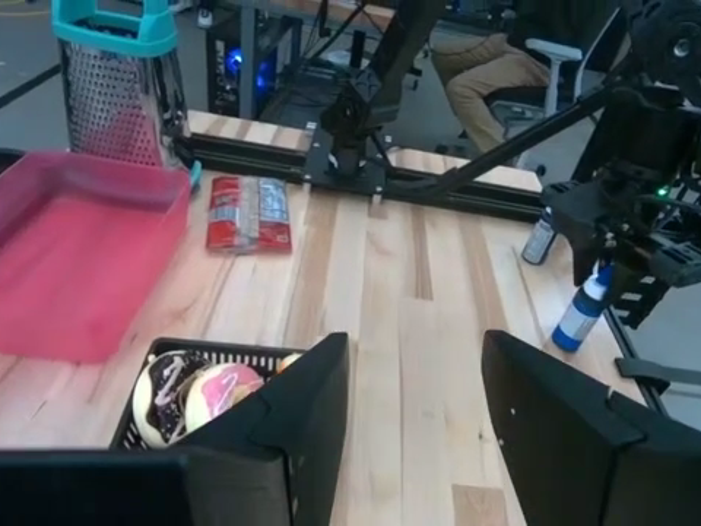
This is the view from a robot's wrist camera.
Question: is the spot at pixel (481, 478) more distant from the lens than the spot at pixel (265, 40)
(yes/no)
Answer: No.

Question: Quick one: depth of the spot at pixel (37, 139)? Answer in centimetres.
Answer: About 236.6 cm.

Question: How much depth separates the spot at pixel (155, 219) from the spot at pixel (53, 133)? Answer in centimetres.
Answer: About 182.0 cm.

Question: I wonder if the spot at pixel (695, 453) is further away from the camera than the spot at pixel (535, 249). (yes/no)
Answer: No.

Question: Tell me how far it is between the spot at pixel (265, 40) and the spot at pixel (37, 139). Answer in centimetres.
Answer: About 120.3 cm.

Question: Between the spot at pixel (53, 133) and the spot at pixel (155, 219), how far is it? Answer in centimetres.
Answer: About 227.4 cm.

